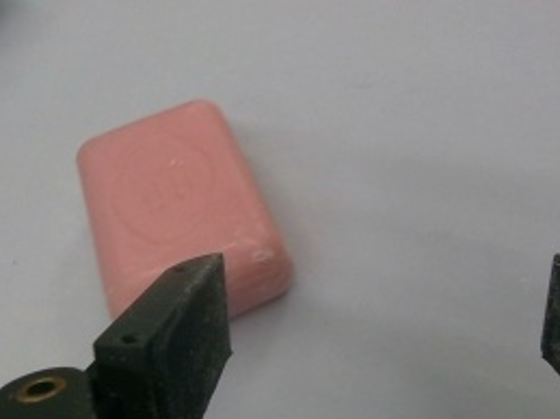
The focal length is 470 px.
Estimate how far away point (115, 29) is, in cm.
22.7
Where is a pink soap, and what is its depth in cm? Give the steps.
Position in the image: (174, 197)
Endpoints: (99, 250), (259, 191)
Size in the image = sqrt((259 - 99)**2 + (250 - 191)**2) = 171 px
Physical size ~ 4.9 cm
Distance from the camera = focal length * physical size / size in the image = 470 * 4.9 / 171 = 13.5 cm
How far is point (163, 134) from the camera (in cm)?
15.4
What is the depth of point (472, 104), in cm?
18.4
